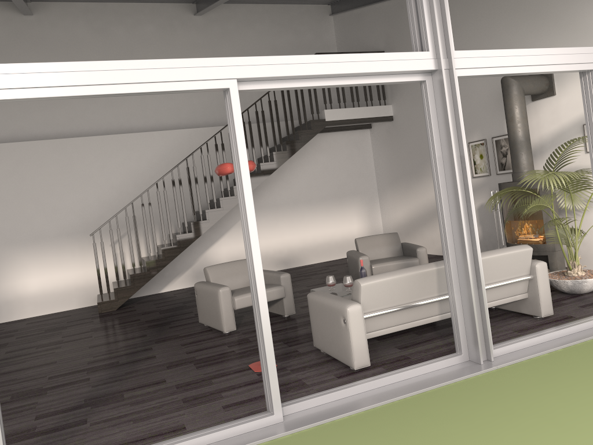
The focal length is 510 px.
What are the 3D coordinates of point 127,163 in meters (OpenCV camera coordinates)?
(-3.11, -0.71, 9.42)

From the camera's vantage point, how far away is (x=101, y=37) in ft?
33.8

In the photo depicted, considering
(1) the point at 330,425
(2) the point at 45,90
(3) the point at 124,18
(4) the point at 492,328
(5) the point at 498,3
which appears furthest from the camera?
(3) the point at 124,18

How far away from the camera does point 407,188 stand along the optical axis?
10199 mm

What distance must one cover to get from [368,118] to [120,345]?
6355 millimetres

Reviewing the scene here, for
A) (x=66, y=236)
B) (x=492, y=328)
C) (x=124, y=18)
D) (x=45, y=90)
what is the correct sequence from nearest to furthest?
(x=45, y=90) < (x=492, y=328) < (x=66, y=236) < (x=124, y=18)

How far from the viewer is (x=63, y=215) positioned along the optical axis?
9003mm

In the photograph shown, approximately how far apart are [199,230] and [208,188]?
1325mm

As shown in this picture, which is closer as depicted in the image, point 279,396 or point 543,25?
point 279,396

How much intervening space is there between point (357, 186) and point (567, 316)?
6.64 metres

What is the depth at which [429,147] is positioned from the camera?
3.92 m

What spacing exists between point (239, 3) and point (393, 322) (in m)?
9.12

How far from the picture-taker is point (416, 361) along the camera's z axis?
4098mm

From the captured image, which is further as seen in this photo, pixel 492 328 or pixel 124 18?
pixel 124 18

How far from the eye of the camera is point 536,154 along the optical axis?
7.14 metres

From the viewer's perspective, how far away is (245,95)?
37.2 feet

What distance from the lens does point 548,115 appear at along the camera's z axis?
6.88 m

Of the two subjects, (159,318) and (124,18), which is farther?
(124,18)

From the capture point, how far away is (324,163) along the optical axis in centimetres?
1084

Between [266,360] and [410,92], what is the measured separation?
748 centimetres

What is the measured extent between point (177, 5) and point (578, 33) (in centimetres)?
780

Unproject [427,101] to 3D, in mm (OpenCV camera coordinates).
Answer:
(987, -762, 3878)

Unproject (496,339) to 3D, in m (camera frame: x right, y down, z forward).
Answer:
(1.70, 1.16, 4.37)
